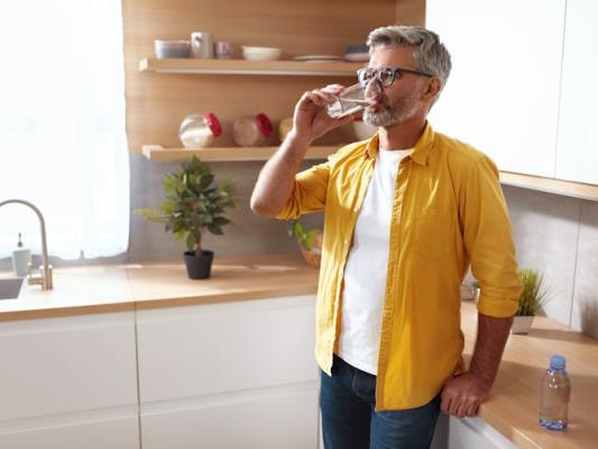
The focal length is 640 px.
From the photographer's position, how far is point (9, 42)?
94.0 inches

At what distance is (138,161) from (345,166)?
4.10 feet

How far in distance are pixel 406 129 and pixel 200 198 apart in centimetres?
109

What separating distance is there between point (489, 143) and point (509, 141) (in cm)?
10

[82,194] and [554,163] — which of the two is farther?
[82,194]

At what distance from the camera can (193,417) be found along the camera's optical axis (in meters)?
2.32

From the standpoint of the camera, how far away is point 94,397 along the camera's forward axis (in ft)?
7.16

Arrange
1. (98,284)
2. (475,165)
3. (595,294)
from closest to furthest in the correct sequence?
(475,165) → (595,294) → (98,284)

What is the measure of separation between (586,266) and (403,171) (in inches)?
31.5

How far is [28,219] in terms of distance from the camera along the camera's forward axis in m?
2.53

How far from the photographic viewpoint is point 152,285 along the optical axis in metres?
2.37

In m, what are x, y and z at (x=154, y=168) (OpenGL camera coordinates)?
(-0.61, 0.24, -2.71)

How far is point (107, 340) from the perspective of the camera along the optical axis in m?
2.16

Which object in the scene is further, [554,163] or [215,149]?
[215,149]

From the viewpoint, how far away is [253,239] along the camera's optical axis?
2.90 m

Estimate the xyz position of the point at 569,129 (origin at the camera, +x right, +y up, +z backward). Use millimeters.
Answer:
(660, 231, -1572)

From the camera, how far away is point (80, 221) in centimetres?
257

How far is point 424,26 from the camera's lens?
255cm

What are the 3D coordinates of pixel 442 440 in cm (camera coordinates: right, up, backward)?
(38, -57, -171)

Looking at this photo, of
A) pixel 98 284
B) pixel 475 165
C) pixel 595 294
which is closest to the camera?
pixel 475 165

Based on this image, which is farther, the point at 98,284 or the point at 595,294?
the point at 98,284

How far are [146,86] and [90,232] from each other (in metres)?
0.64

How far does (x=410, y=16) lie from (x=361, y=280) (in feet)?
5.26
